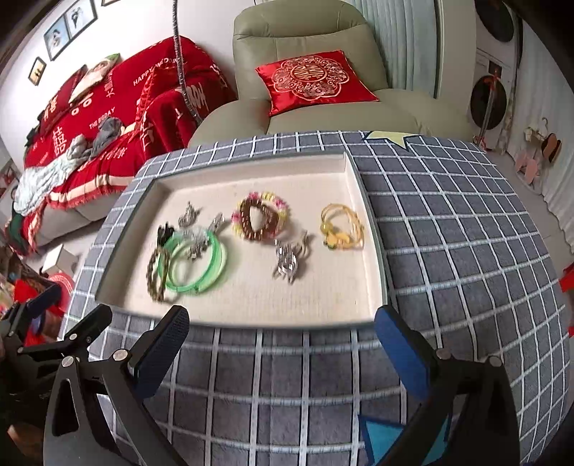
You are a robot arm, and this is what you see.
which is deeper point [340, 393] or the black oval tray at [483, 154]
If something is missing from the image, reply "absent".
absent
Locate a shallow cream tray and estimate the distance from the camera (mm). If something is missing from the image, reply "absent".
[251, 312], 185mm
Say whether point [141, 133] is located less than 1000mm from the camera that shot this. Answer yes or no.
yes
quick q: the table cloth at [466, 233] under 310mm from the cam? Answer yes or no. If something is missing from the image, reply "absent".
yes
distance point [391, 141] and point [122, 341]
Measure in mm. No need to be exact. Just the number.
486
